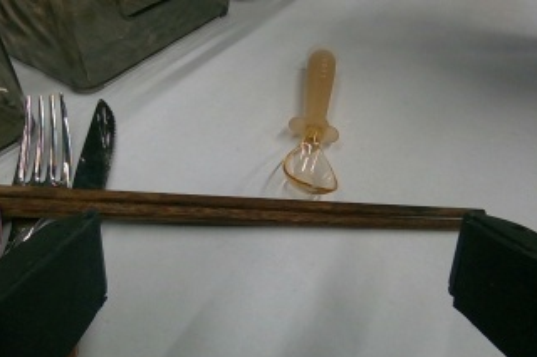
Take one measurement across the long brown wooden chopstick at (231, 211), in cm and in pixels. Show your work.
Real size ≈ 1.2 cm
Edges: (231, 223), (232, 197)
Apparent size = √((232 − 231)² + (223 − 197)²) = 26 px
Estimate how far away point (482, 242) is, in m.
0.075
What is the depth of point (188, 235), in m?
0.155
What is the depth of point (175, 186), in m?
0.171
